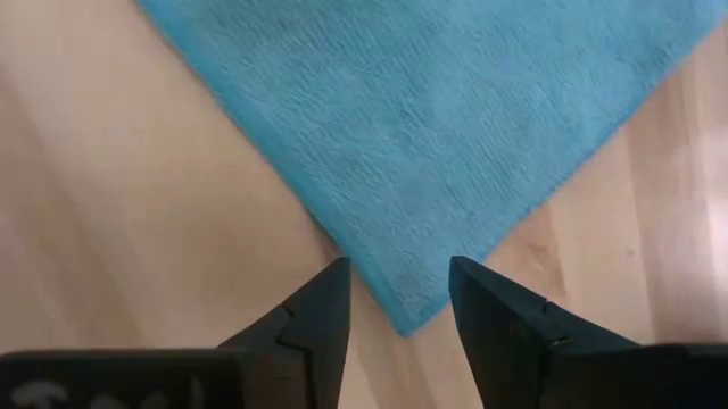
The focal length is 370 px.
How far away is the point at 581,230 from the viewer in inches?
5.80

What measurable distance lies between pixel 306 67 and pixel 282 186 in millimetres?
34

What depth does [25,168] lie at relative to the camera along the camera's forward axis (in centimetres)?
8.8

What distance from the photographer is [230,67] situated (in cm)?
9.8

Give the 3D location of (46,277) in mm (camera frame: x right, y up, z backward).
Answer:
(-81, -18, -93)

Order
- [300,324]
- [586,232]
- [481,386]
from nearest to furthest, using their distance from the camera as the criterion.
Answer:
1. [300,324]
2. [481,386]
3. [586,232]

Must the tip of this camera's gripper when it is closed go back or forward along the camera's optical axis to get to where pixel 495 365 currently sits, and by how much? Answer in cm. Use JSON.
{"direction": "back", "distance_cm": 3.2}

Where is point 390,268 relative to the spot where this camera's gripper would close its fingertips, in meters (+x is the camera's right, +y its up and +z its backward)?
(-0.002, -0.002, -0.010)

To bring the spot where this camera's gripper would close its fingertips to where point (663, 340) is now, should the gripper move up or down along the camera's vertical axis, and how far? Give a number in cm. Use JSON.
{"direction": "down", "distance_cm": 4.6}

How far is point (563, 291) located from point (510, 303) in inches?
3.65

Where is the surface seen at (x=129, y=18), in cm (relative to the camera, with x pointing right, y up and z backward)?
(-5.8, 4.7, -9.0)

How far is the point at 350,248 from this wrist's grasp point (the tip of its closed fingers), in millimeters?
17

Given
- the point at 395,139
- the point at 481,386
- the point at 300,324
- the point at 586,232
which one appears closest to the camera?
the point at 300,324

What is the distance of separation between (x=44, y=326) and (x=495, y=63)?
0.151m

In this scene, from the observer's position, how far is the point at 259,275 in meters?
0.109

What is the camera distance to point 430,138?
118 millimetres

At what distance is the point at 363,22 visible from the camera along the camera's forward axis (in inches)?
4.17

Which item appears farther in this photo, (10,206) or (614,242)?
(614,242)

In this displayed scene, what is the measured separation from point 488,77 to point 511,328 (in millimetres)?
84

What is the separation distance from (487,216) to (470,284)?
4.6cm

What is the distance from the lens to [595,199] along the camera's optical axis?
0.484ft

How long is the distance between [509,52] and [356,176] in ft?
0.219

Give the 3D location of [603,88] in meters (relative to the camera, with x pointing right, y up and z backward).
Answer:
(0.090, 0.045, -0.138)

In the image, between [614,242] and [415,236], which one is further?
[614,242]

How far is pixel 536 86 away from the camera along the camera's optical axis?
0.417ft

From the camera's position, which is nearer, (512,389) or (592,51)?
(512,389)

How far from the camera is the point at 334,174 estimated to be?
0.109 metres
